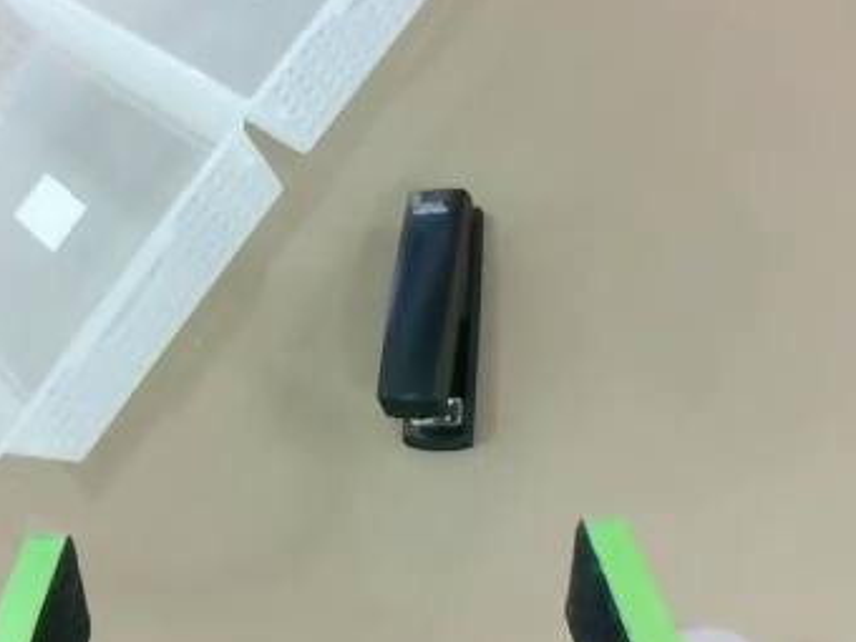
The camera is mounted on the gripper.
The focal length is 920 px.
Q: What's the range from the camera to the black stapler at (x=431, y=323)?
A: About 384 millimeters
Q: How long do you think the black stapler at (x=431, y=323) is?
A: About 119 millimeters
